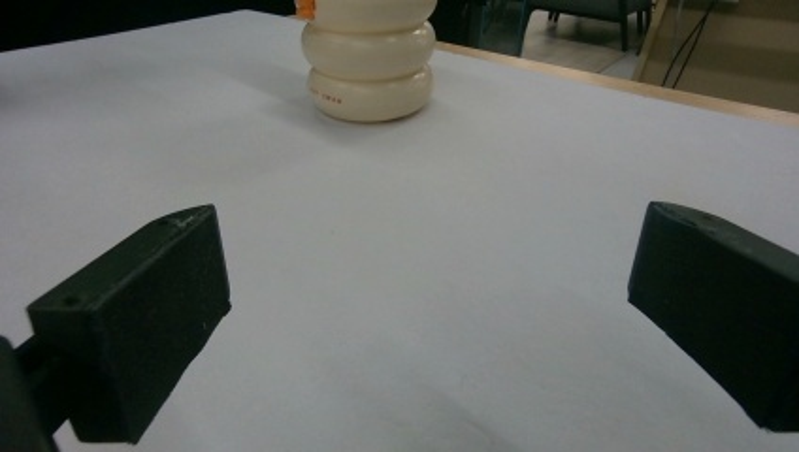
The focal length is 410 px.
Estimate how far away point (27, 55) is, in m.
0.463
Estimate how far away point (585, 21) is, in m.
3.651
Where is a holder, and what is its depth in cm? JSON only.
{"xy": [370, 61], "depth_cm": 28.5}
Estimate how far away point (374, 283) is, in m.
0.185
